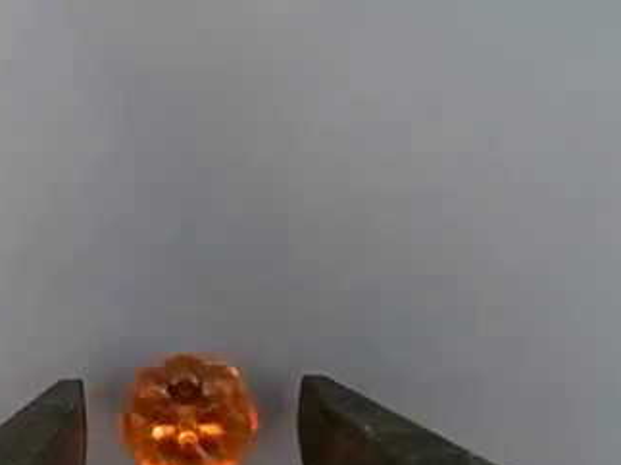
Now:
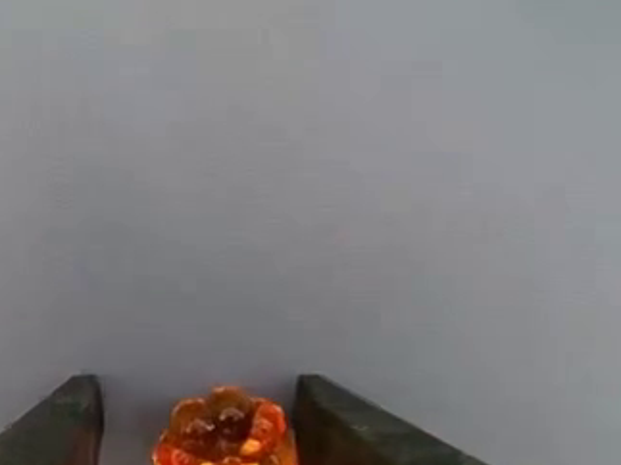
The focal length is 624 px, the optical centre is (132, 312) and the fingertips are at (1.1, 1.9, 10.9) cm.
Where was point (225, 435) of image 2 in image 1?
[182, 398]
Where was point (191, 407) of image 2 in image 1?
[147, 373]
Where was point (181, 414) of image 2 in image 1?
[138, 381]
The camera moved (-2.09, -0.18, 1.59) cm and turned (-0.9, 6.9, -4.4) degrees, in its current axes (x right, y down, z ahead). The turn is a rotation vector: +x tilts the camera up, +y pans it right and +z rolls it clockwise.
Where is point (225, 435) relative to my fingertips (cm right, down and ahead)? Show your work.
In image 1: (182, 398)
Lens distortion: small
Corrected for the turn = (182, 398) rotated by (0.9, -6.9, 4.4) degrees = (100, 389)
Disparity in x = 100 - 225 = -125 px
Pixels from centre = 100 - 132 = -32 px
Depth = (focal length * move right - pixels from centre * move ahead) / disparity = (624 * (-2.09) - (-32) * 1.59) / (-125) = (-1304.16 - (-50.88)) / (-125) = -1253.28 / (-125) = 10.0 cm
Right of the camera = (x - centre x) * depth / focal length = (225 - 132) * 10.0 / 624 = 1.5 cm
Down from the camera = (y - centre y) * depth / focal length = (435 - 312) * 10.0 / 624 = 2.0 cm
From the fingertips = (right, down, depth) - fingertips = (1.5, 2.0, 10.0) - (1.1, 1.9, 10.9) = (0.4, 0.1, -0.9) cm
Is that point where the fingertips would close? yes
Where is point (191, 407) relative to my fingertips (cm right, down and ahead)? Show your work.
In image 1: (147, 373)
Lens distortion: small
Corrected for the turn = (147, 373) rotated by (0.9, -6.9, 4.4) degrees = (67, 361)
Disparity in x = 67 - 191 = -124 px
Pixels from centre = 67 - 132 = -65 px
Depth = (focal length * move right - pixels from centre * move ahead) / disparity = (624 * (-2.09) - (-65) * 1.59) / (-124) = (-1304.16 - (-103.35)) / (-124) = -1200.81 / (-124) = 9.7 cm
Right of the camera = (x - centre x) * depth / focal length = (191 - 132) * 9.7 / 624 = 0.9 cm
Down from the camera = (y - centre y) * depth / focal length = (407 - 312) * 9.7 / 624 = 1.5 cm
From the fingertips = (right, down, depth) - fingertips = (0.9, 1.5, 9.7) - (1.1, 1.9, 10.9) = (-0.2, -0.4, -1.2) cm
Is that point where the fingertips would close? yes
